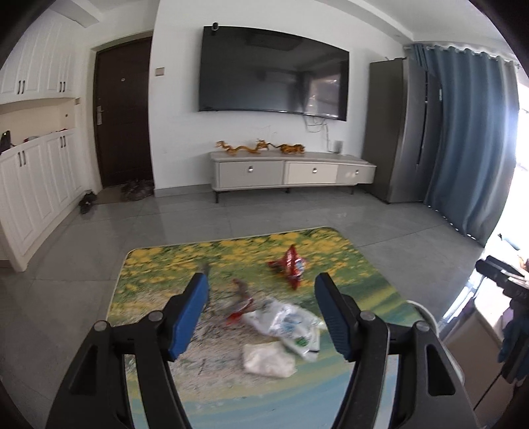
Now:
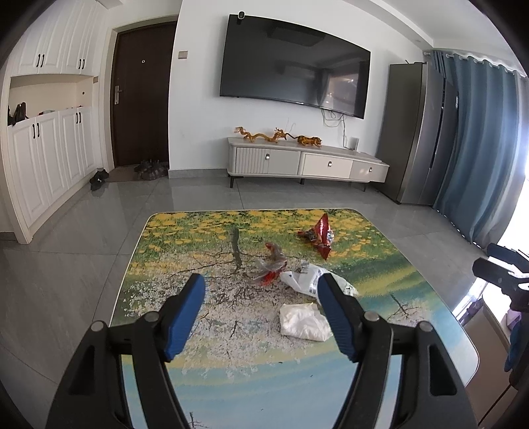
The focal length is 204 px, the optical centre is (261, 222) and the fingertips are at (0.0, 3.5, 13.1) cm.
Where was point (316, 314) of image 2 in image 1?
[279, 352]
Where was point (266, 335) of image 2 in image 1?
[232, 372]
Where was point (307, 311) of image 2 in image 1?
[270, 350]
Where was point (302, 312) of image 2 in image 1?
[264, 351]
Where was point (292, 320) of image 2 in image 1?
[254, 359]
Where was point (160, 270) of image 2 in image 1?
[137, 310]
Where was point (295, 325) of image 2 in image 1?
[258, 363]
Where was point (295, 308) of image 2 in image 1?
[258, 347]
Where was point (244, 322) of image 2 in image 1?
[211, 360]
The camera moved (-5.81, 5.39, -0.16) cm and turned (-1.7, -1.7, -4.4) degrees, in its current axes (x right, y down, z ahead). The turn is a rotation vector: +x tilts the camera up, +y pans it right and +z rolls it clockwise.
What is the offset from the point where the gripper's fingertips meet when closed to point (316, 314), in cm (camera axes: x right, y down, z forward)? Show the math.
Match in image 1: (279, 352)
Lens distortion: too large to triangulate
Depth by eye ≈ 26.1 cm
Right of the camera ≈ 7.8 cm
Down from the camera ≈ 13.0 cm
From the fingertips = (right, down, depth) − fingertips = (7.8, 13.0, 26.1) − (0.0, 3.5, 13.1) = (7.8, 9.5, 13.0) cm
Between the fingers? no
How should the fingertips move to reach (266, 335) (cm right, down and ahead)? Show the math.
Match in image 1: (232, 372)
Lens distortion: too large to triangulate
Depth by eye ≈ 23.7 cm
Right of the camera ≈ 0.7 cm
Down from the camera ≈ 14.8 cm
From the fingertips = (right, down, depth) − fingertips = (0.7, 14.8, 23.7) − (0.0, 3.5, 13.1) = (0.7, 11.3, 10.6) cm
Between the fingers? no
